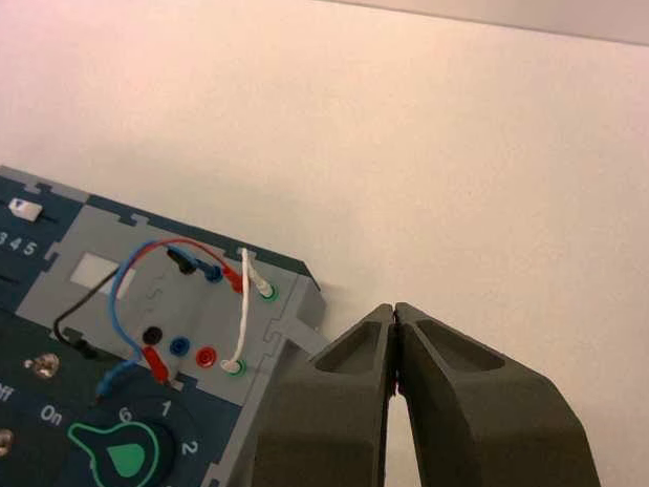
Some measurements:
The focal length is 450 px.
the surface at (622,134) distance from viewpoint: 42 cm
the surface at (239,69) camera distance: 53 cm
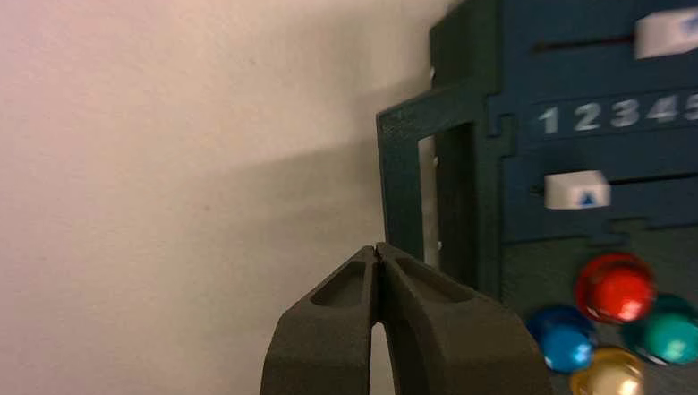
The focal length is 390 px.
the surface at (174,322) distance from viewpoint: 26 cm
the surface at (577,134) camera distance: 16 cm
